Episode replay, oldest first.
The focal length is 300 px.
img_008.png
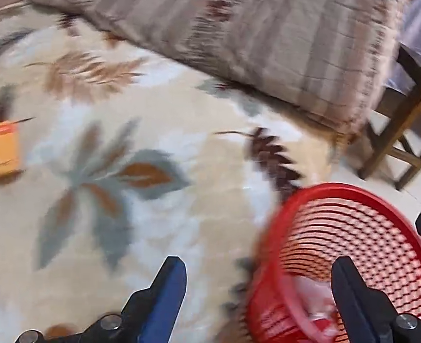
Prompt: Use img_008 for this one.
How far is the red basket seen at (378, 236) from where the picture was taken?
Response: around 32.5 cm

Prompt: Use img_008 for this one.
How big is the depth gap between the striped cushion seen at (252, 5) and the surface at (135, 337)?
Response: around 34.8 cm

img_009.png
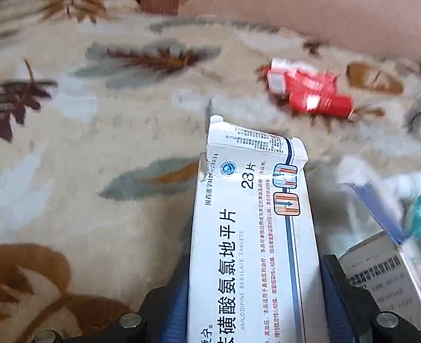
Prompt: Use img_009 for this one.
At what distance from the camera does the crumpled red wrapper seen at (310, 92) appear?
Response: around 27.5 cm

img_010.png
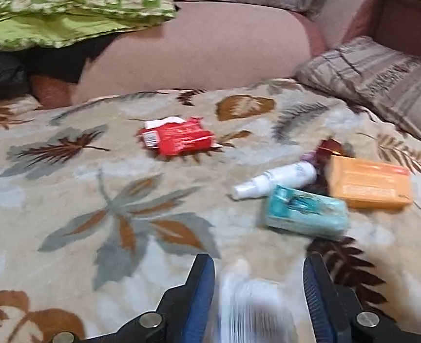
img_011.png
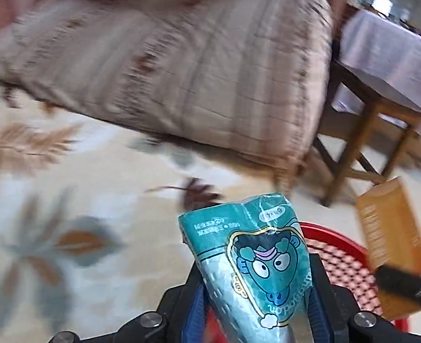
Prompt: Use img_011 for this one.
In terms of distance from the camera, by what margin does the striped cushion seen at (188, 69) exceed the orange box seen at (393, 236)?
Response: around 24.7 cm

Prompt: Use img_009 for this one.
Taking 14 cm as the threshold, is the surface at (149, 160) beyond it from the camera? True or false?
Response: true

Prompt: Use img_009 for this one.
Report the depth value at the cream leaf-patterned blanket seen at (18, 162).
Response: around 17.2 cm

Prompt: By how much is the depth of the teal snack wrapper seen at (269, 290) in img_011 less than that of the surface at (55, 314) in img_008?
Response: 7.9 cm

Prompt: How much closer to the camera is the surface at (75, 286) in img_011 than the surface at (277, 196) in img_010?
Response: 5.8 cm

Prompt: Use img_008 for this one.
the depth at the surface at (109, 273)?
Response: around 21.2 cm

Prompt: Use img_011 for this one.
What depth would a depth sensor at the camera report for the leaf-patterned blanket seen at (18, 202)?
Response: around 28.8 cm

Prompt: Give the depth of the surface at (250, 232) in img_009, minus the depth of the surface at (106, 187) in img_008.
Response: -14.8 cm

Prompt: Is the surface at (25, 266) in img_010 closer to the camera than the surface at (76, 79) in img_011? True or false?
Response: true

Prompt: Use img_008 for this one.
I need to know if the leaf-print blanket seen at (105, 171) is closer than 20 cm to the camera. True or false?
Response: false

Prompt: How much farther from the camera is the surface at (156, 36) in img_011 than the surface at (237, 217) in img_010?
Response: 21.8 cm

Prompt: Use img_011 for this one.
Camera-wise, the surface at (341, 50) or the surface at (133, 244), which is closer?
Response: the surface at (133, 244)

